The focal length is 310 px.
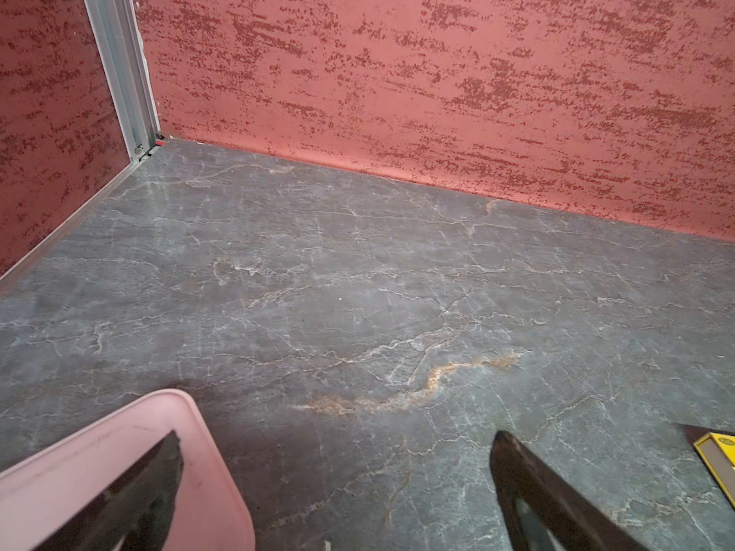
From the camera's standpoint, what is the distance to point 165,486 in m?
0.081

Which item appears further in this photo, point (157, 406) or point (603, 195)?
point (603, 195)

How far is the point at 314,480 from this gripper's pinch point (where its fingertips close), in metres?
0.090

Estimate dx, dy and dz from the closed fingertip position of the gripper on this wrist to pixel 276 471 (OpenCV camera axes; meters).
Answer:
(-0.039, 0.049, 0.067)

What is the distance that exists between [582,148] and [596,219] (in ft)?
0.301

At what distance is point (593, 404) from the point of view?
0.244m

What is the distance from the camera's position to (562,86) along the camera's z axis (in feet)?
1.275

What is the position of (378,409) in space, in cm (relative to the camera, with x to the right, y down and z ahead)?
(0.6, 8.0, 20.1)

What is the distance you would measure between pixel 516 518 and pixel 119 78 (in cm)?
50.2

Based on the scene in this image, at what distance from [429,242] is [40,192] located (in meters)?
0.396

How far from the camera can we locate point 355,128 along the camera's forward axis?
413 millimetres

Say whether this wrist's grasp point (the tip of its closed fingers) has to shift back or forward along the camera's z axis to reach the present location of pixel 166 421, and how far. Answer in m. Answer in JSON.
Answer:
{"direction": "forward", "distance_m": 0.043}

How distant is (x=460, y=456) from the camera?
19.4 centimetres

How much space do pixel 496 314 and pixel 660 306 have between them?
0.650 feet

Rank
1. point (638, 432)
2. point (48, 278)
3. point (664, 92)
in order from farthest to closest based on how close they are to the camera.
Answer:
1. point (664, 92)
2. point (638, 432)
3. point (48, 278)

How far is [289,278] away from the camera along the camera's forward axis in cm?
25.9

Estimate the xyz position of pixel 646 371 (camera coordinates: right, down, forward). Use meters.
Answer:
(0.227, 0.074, 0.282)

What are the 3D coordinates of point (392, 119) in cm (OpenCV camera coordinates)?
(3.0, -19.1, 40.7)

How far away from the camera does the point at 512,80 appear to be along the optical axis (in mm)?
383

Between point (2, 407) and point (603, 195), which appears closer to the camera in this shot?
point (2, 407)

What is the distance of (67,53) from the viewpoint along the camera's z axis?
280mm

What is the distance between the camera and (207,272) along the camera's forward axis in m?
0.242

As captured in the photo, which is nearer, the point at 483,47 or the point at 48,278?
the point at 48,278

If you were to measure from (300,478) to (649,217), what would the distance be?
610mm

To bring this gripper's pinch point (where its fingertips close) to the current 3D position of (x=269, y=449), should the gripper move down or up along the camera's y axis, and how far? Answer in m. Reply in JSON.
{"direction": "down", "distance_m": 0.041}

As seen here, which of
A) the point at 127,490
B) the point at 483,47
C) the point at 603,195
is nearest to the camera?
the point at 127,490

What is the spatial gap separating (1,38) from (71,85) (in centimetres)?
7.3
